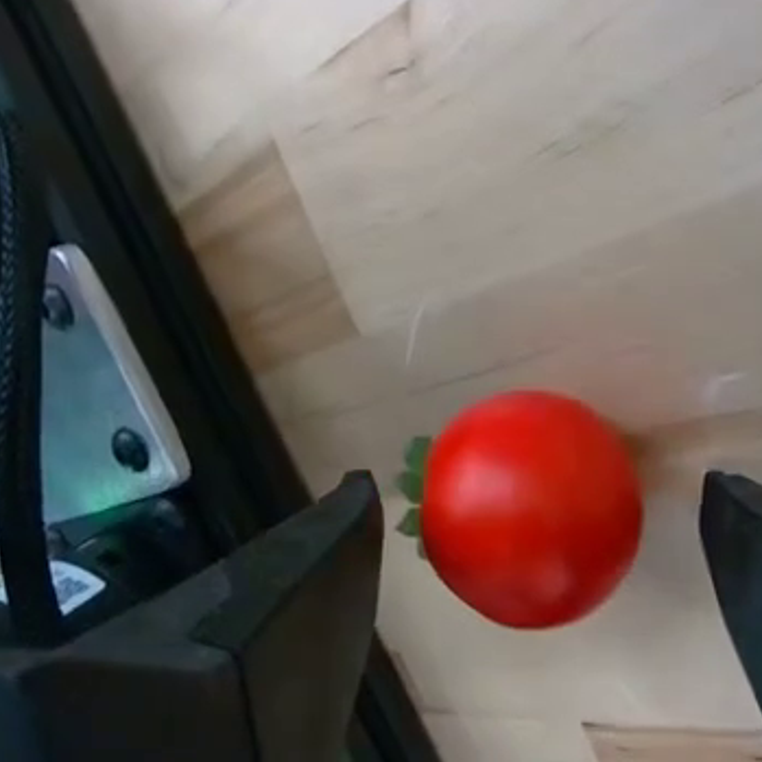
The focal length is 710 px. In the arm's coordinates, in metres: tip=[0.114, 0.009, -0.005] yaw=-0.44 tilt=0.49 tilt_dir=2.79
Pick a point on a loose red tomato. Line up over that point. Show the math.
Loose red tomato: at (529, 507)
Where the gripper would land: (547, 503)
Offset right in the picture ≈ 0.004 m
Offset up in the picture ≈ 0.010 m
Picture right, in the arm's axes = (cos(yaw), sin(yaw)) = (cos(-0.44), sin(-0.44)) = (0.905, -0.426)
Picture up, in the arm's axes = (-sin(yaw), cos(yaw)) = (0.426, 0.905)
Move = offset right * picture right + offset up * picture up = 0.004 * (0.905, -0.426) + 0.010 * (0.426, 0.905) = (0.008, 0.007) m
Goal = tip + move = (0.114, 0.009) + (0.008, 0.007) = (0.122, 0.016) m
Length of the move = sqrt(0.008^2 + 0.007^2) = 0.011 m
Lined up before moving (within 0.02 m)? 0.011 < 0.02, so yes
